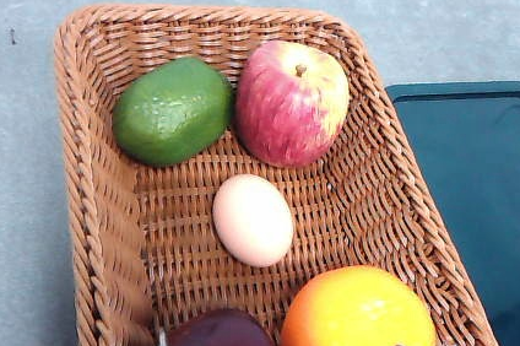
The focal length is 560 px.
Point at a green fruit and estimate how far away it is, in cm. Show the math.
Location: (173, 112)
Opposite edges: (117, 143), (228, 82)
Size in the image = sqrt((228 - 117)^2 + (143 - 82)^2) = 127 px
Physical size ≈ 7.7 cm
Distance = focal length * physical size / size in the image = 560 * 7.7 / 127 = 34.0 cm
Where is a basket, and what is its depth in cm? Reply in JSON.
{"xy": [153, 268], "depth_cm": 32.3}
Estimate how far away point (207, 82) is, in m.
0.333
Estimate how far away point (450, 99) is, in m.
0.465
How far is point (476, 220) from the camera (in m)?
0.405
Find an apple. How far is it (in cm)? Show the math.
Location: (292, 87)
Opposite edges: (279, 164), (302, 45)
Size in the image = sqrt((302 - 279)^2 + (164 - 45)^2) = 121 px
Physical size ≈ 7.5 cm
Distance = focal length * physical size / size in the image = 560 * 7.5 / 121 = 34.7 cm
